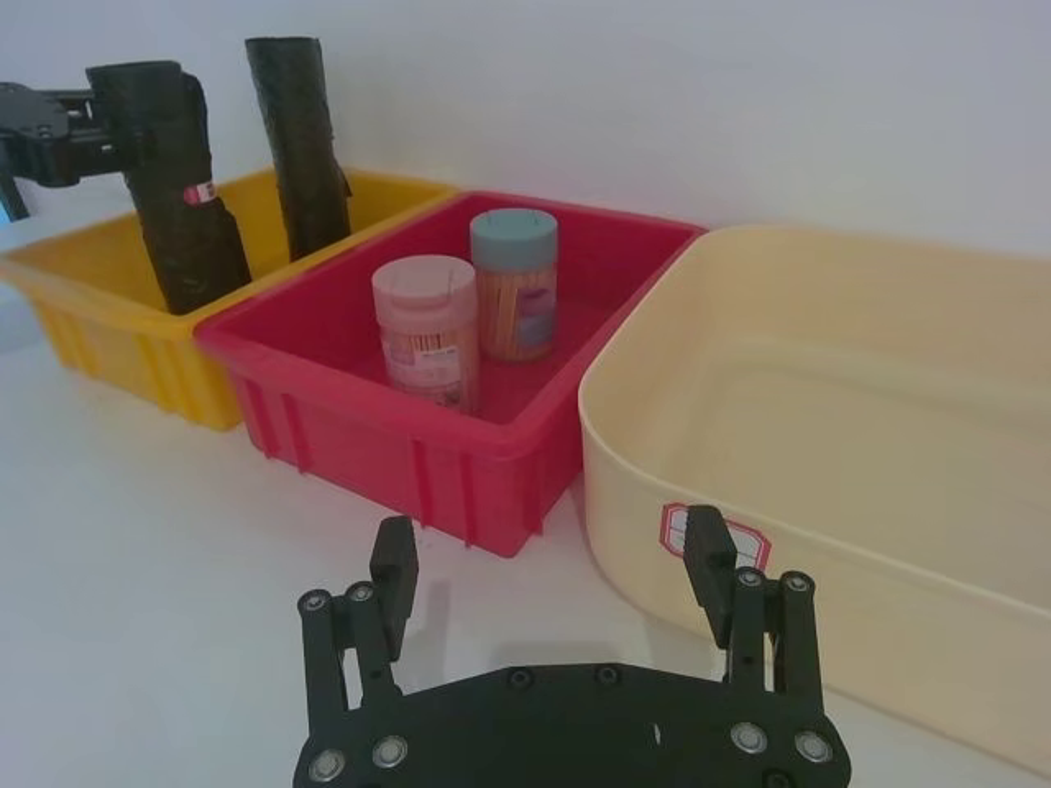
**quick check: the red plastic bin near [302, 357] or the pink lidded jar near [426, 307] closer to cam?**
pink lidded jar

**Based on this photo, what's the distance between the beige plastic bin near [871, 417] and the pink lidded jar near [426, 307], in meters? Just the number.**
0.24

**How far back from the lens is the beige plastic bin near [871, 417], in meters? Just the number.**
0.34

